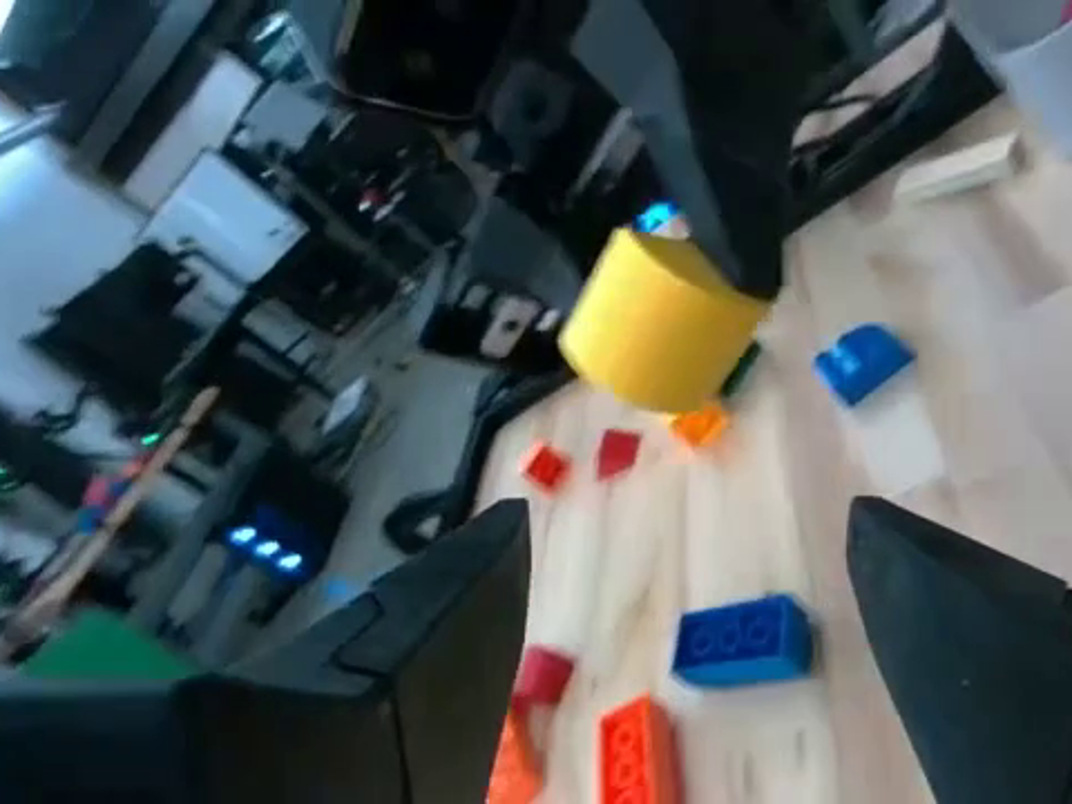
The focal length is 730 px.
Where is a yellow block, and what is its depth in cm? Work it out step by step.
Location: (655, 336)
Edges: (586, 284), (736, 359)
Span in the image = √((736 - 586)² + (359 - 284)²) = 168 px
Physical span ≈ 3.4 cm
Distance from the camera = focal length × physical span / span in the image = 730 × 3.4 / 168 = 14.8 cm
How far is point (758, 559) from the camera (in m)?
0.390
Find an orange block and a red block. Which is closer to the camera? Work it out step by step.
Orange block: pixel (637, 729), depth ≈ 34.5 cm
Red block: pixel (548, 668), depth ≈ 42.7 cm
Comparison: 34.5 < 42.7
Answer: orange block
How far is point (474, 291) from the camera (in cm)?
22.1
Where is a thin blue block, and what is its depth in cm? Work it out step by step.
Location: (744, 639)
Edges: (737, 603), (746, 683)
Span in the image = √((746 - 737)² + (683 - 603)²) = 81 px
Physical span ≈ 3.6 cm
Distance from the camera = focal length × physical span / span in the image = 730 × 3.6 / 81 = 32.4 cm
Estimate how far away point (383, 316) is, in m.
5.908
